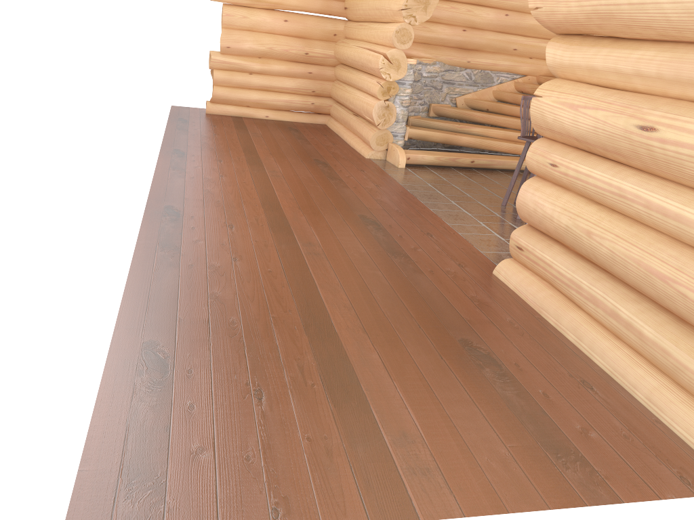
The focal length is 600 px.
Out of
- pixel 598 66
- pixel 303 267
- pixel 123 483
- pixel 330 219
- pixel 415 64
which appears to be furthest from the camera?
pixel 415 64

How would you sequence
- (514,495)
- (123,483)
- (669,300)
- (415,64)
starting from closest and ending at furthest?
(123,483)
(514,495)
(669,300)
(415,64)

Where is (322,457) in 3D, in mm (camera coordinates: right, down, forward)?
(-110, 877, 2669)

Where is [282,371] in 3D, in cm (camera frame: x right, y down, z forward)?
(-35, 61, 329)

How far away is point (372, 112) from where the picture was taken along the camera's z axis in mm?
8885

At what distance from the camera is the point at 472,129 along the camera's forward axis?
388 inches

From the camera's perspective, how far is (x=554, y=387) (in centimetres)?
348

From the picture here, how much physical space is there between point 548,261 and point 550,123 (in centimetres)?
104

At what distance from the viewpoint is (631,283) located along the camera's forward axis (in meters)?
3.68

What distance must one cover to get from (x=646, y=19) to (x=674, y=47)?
231 millimetres

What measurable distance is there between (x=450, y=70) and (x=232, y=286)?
7.42 metres

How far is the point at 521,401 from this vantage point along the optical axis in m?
3.30

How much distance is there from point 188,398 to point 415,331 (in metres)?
1.58

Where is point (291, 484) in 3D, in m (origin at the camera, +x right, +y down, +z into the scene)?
(-0.23, 0.93, 2.49)

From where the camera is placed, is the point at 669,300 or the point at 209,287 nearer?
the point at 669,300

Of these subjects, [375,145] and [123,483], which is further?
[375,145]

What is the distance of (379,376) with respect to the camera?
3.36m

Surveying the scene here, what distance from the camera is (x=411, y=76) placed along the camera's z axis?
890cm

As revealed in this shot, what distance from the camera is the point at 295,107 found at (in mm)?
11692

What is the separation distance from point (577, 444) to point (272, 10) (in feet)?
33.2

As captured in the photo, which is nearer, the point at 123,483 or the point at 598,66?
the point at 123,483

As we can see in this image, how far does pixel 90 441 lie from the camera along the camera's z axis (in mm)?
2584

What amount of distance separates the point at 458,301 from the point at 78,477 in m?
2.88
